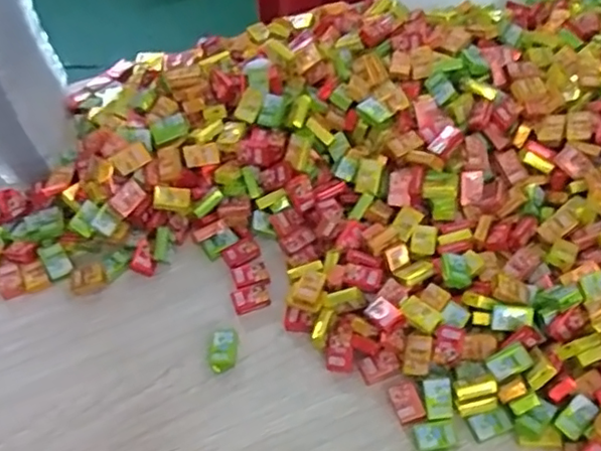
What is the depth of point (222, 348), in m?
0.42
